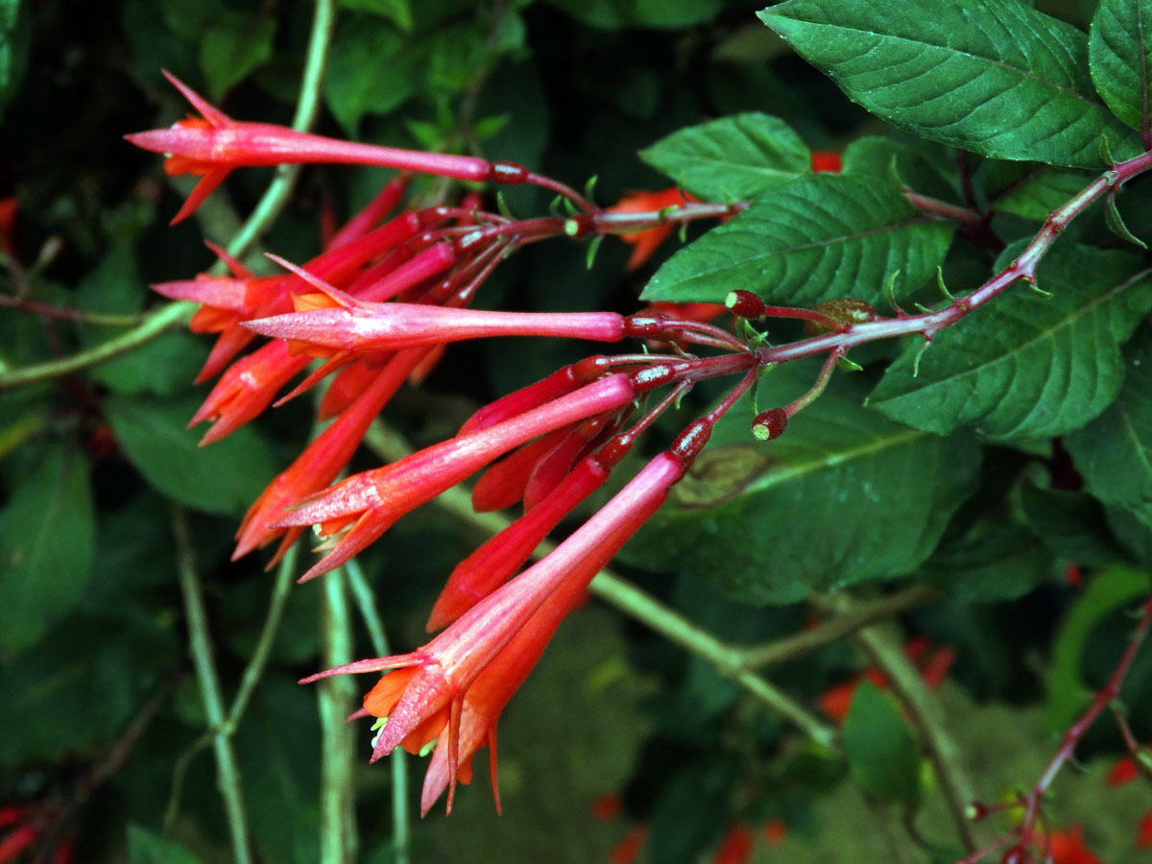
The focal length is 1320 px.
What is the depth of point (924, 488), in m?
0.201
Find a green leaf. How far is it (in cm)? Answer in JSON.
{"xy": [807, 496], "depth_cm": 20.2}
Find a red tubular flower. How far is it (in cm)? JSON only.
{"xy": [422, 324], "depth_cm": 15.4}
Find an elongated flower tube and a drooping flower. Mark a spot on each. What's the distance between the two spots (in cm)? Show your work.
Elongated flower tube: at (283, 148), depth ≈ 17.9 cm
Drooping flower: at (499, 638), depth ≈ 14.9 cm
Gap in the image plane ≈ 6.9 cm
Depth gap = 17.9 − 14.9 = 3.0 cm
Total distance = √(gap in the image plane² + depth gap²) = √(6.9² + 3.0²) = 7.5 cm
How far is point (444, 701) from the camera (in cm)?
14.7
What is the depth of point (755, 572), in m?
0.202
